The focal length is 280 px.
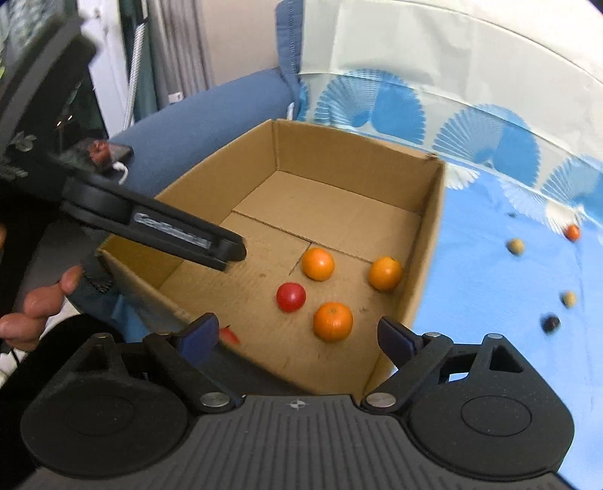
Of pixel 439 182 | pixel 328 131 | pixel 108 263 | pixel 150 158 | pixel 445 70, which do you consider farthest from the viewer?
pixel 445 70

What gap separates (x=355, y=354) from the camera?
262mm

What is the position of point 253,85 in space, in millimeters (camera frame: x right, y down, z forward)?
(-102, -376, 551)

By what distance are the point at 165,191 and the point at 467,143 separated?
60.0cm

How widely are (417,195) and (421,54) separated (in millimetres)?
360

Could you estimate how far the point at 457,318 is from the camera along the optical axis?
31.0cm

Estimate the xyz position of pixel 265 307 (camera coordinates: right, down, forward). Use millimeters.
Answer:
(-36, 60, 304)

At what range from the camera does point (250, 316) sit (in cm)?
29.7

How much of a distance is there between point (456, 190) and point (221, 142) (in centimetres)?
44.7

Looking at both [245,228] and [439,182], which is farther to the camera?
[245,228]

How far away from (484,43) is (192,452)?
71.4cm

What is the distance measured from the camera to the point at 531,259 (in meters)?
0.357

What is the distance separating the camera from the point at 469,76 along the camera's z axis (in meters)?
0.434

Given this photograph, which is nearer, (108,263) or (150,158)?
(108,263)

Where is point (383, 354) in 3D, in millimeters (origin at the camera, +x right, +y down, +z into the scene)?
(78, 94, 243)

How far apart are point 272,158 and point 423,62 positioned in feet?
1.310

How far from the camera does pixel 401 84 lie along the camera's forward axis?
512mm

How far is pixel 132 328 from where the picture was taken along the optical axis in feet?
1.012

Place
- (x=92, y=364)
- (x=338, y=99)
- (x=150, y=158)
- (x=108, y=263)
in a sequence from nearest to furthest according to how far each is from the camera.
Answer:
(x=92, y=364), (x=108, y=263), (x=150, y=158), (x=338, y=99)

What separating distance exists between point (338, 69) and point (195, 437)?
685mm

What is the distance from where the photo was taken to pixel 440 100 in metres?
0.495

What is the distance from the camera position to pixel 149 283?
0.304m

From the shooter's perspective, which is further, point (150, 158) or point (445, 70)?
point (445, 70)
